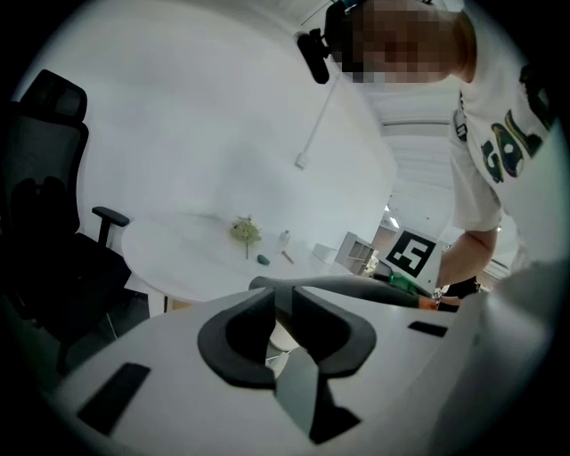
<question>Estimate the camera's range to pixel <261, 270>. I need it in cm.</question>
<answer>It's 45.5 cm away.</answer>
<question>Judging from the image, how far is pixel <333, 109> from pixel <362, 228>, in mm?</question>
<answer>That's roughly 1380 mm.</answer>
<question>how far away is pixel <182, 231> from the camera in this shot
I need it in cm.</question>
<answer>It's roughly 43.6 cm from the lens.</answer>
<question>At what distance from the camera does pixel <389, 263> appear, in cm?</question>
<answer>Roughly 14.7 cm from the viewpoint.</answer>
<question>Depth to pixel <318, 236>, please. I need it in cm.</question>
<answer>120.0 cm from the camera.</answer>
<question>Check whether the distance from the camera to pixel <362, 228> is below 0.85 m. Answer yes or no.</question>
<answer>No</answer>
